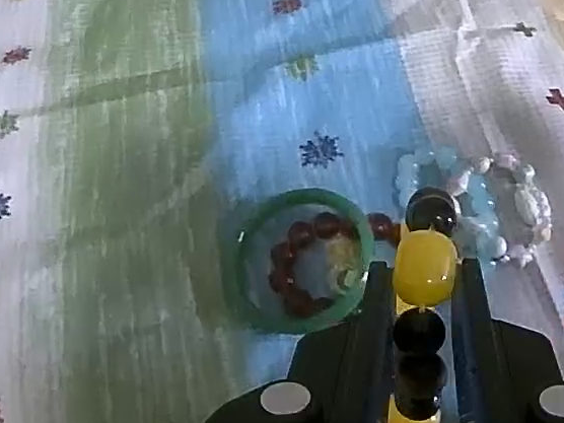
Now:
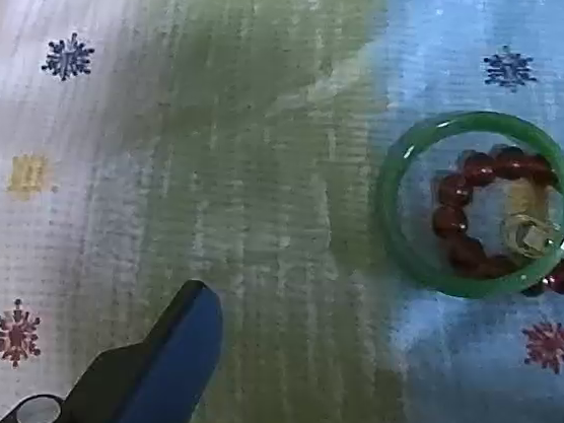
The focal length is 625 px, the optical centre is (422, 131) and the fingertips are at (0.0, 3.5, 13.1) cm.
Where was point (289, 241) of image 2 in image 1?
[166, 314]
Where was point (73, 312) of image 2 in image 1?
[22, 388]
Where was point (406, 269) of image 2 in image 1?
[254, 321]
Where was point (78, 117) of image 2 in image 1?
[6, 249]
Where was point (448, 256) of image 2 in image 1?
[284, 305]
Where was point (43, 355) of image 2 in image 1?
[6, 422]
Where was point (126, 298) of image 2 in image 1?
[57, 372]
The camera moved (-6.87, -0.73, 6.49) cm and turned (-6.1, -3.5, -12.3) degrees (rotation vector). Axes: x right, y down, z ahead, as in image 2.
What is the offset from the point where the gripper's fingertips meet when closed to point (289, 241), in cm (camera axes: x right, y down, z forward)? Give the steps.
Same point in image 1: (166, 314)
Lens distortion: too large to triangulate
Depth by eye: about 21.3 cm
Right of the camera: about -4.7 cm
Down from the camera: about 3.9 cm
From the fingertips = (right, down, depth) - fingertips = (-4.7, 3.9, 21.3) - (0.0, 3.5, 13.1) = (-4.7, 0.4, 8.2) cm
If I closed now, would that point be between the fingertips? no
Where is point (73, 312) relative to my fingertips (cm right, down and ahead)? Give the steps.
Same point in image 1: (22, 388)
Lens distortion: too large to triangulate
Depth by eye: about 18.0 cm
Right of the camera: about -11.7 cm
Down from the camera: about 6.1 cm
From the fingertips = (right, down, depth) - fingertips = (-11.7, 6.1, 18.0) - (0.0, 3.5, 13.1) = (-11.7, 2.6, 4.9) cm
If I closed now, would that point be between the fingertips? no
